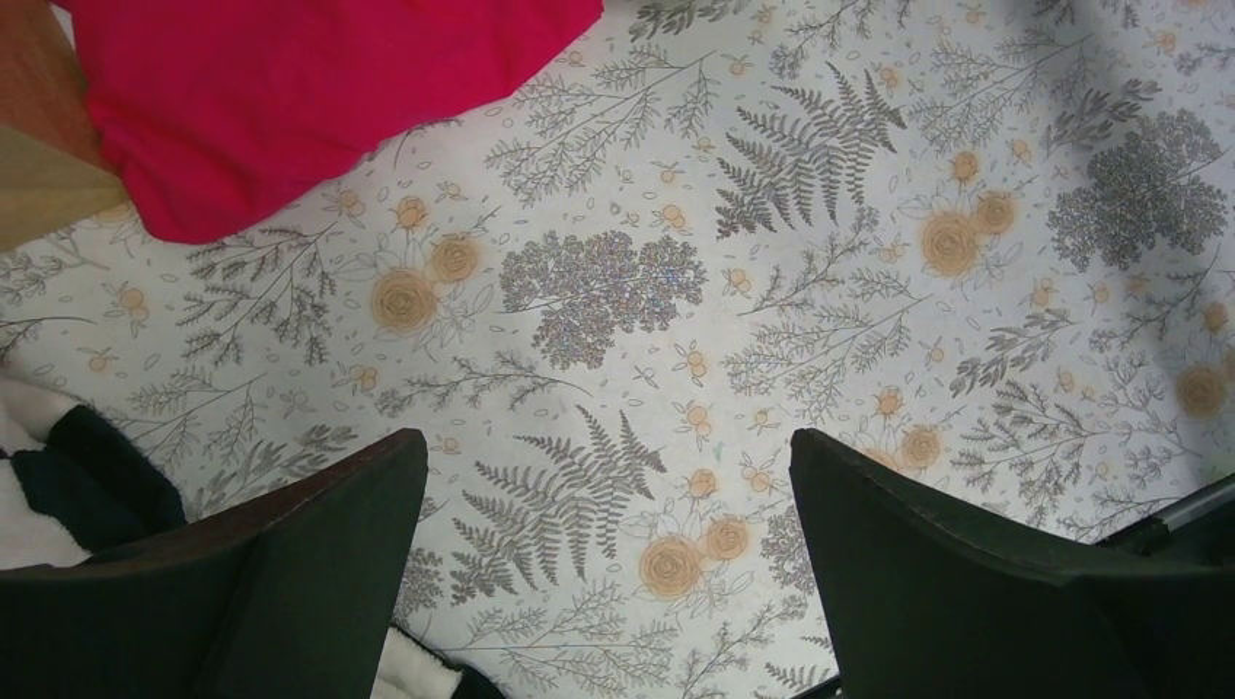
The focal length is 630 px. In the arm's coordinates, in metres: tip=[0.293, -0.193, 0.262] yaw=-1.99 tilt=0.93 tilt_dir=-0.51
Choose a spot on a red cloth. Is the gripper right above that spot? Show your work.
Red cloth: pixel (246, 93)
Spot straight below the gripper: (564, 406)
Error right in the image: about -0.177 m
Error up in the image: about 0.172 m
Image right, in the arm's axes = (cos(yaw), sin(yaw)) = (cos(-1.99), sin(-1.99)) = (-0.407, -0.913)
Image up, in the arm's axes = (-sin(yaw), cos(yaw)) = (0.913, -0.407)
Move = error right * image right + error up * image up = -0.177 * (-0.407, -0.913) + 0.172 * (0.913, -0.407) = (0.229, 0.092) m
New position = tip + move = (0.293, -0.193) + (0.229, 0.092) = (0.522, -0.101) m
Distance to move = sqrt(0.229^2 + 0.092^2) = 0.247 m
Lined up (within 0.02 m)? 0.247 >= 0.02, so no
